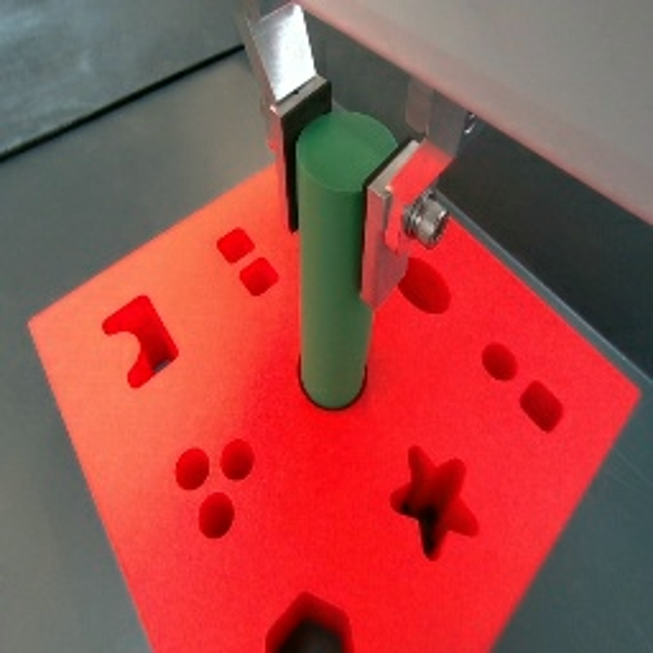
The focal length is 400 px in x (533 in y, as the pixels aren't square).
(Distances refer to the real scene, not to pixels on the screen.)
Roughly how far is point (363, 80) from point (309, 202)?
0.282m

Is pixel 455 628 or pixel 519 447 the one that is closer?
pixel 455 628

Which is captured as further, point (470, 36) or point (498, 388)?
point (498, 388)

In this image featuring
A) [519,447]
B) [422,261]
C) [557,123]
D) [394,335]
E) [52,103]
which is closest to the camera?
[557,123]

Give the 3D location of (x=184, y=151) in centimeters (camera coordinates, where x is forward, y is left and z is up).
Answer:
(36.3, 12.3, 12.0)

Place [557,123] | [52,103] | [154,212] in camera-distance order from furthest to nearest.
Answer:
[52,103] → [154,212] → [557,123]

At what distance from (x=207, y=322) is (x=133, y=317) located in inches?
1.81

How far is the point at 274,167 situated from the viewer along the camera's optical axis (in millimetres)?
273

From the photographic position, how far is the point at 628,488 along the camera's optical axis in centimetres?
22.8

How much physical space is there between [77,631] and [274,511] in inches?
4.42

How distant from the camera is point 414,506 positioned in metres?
0.207

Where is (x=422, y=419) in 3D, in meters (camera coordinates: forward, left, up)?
(0.190, -0.049, -0.033)

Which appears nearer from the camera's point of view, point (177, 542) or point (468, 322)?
point (177, 542)

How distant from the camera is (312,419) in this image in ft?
0.618

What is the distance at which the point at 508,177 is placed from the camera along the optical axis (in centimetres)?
29.6

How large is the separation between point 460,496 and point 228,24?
1.440 feet

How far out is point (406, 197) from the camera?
10.7 centimetres

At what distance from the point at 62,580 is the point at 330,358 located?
0.537 ft

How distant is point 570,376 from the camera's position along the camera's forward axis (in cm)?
20.3

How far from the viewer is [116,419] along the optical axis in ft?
0.608

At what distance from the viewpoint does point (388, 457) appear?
0.593 feet

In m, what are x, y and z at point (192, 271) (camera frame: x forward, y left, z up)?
(0.228, 0.073, 0.024)

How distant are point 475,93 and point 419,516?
0.175m
